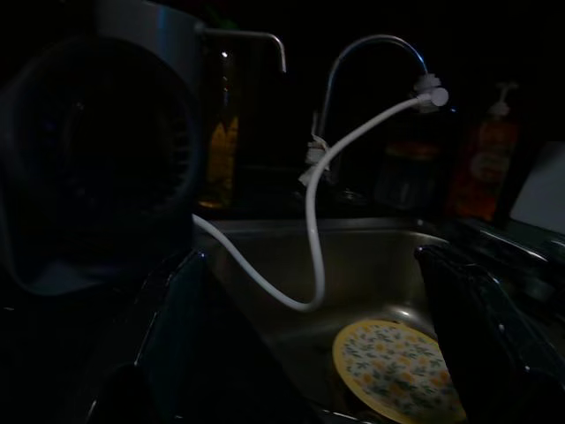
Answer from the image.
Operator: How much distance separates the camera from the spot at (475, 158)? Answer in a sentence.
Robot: The range from the camera to the spot at (475, 158) is 69.9 centimeters.
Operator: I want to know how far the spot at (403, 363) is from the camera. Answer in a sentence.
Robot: The camera is separated from the spot at (403, 363) by 57.6 centimeters.
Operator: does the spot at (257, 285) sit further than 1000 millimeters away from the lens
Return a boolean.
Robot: False
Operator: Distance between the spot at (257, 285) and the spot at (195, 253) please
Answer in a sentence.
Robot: The distance separating the spot at (257, 285) and the spot at (195, 253) is roughly 45.2 centimeters.
